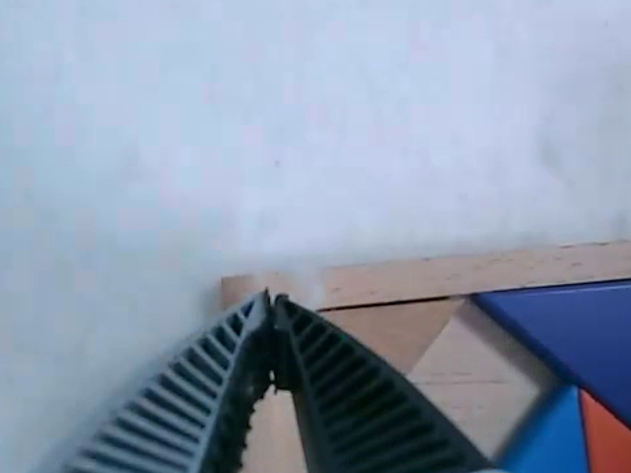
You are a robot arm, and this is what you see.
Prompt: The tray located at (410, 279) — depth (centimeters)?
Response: 14.7 cm

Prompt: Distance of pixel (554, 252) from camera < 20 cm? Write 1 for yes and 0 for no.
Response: 1

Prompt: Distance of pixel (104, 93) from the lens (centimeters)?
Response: 15.3 cm

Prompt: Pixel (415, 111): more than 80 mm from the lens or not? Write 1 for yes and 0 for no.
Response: 1

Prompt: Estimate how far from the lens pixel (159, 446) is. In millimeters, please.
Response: 87 mm

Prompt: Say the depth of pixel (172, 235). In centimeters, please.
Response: 15.1 cm

